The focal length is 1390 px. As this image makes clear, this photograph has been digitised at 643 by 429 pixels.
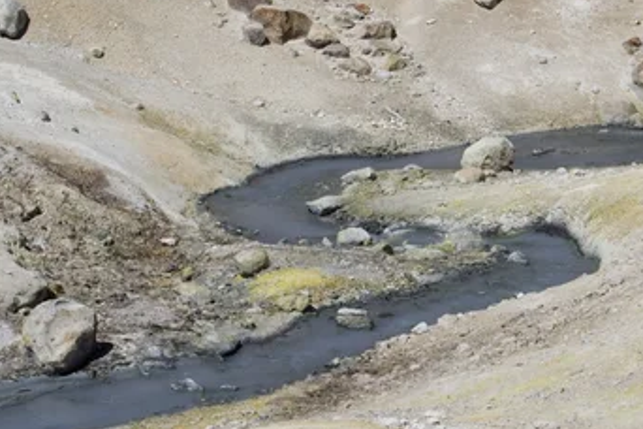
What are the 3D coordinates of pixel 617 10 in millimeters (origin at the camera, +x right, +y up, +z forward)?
(15379, 10618, 71416)

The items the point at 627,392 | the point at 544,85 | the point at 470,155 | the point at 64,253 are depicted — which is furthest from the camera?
the point at 544,85

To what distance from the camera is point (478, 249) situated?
45.8m

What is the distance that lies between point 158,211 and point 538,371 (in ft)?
65.8

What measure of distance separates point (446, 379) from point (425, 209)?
53.7ft

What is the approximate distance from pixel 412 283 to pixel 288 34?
26.5m

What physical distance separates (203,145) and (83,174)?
373 inches

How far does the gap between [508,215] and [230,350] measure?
13895 millimetres

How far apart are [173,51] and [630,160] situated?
21491 millimetres

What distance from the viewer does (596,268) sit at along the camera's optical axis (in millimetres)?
43239

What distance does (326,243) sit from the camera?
47563mm

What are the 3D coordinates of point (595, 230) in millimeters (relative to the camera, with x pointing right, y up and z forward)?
(9032, -526, 45388)

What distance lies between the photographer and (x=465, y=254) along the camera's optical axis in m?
45.3

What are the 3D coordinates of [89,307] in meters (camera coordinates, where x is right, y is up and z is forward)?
(-6.42, -2.58, 38.95)

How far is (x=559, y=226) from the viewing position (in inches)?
1861

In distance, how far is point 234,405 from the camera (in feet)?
115

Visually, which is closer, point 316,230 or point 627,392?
point 627,392

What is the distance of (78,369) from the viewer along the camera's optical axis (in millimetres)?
37082

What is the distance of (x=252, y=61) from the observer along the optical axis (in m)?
64.7

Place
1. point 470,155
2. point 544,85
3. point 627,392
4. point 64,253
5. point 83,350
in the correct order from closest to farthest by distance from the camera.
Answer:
point 627,392
point 83,350
point 64,253
point 470,155
point 544,85

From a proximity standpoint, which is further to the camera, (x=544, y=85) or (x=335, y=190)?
(x=544, y=85)

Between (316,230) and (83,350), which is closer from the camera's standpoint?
(83,350)

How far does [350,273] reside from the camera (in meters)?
43.5
